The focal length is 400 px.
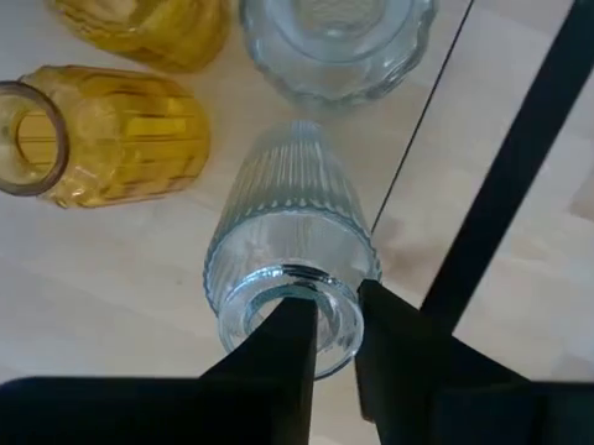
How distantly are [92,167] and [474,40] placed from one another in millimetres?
237

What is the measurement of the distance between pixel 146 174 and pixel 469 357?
146mm

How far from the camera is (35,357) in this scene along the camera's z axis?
1.066ft

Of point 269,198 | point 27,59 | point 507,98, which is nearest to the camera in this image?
point 269,198

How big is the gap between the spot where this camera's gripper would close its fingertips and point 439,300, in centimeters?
20.7

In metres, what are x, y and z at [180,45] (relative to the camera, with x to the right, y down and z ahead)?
(-0.052, -0.079, 0.179)

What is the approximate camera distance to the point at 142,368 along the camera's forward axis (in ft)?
1.050

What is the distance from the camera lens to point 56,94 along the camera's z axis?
0.132 metres

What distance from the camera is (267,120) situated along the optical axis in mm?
231

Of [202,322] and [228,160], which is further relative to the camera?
[202,322]

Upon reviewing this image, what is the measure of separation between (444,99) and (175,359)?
276 millimetres

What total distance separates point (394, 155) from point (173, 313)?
0.201m

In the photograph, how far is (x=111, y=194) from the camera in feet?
0.515

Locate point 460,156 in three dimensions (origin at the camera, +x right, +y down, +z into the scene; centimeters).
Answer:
(11.0, -4.4, 26.8)

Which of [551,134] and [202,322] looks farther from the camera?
[202,322]

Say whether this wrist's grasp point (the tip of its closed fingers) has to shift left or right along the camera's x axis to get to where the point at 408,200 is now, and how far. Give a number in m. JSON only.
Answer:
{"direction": "right", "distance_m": 0.067}

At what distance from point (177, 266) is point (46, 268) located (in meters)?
0.105

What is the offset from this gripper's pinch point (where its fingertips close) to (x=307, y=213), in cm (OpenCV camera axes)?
(-0.7, -2.3, -0.7)

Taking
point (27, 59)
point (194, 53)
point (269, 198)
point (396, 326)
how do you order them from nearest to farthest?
point (396, 326), point (269, 198), point (194, 53), point (27, 59)

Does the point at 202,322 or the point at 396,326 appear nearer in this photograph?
the point at 396,326

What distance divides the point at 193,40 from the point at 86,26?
0.150 feet

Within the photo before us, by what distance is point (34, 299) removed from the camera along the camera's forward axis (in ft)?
1.030

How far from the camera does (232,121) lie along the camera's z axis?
230 millimetres

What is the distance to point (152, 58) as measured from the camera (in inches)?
7.22

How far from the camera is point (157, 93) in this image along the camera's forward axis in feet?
0.608

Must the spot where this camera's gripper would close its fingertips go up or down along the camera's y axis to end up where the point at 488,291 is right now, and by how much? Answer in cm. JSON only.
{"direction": "down", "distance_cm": 2.9}

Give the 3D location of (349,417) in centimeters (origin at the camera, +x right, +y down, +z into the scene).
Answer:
(4.2, 15.5, 31.6)
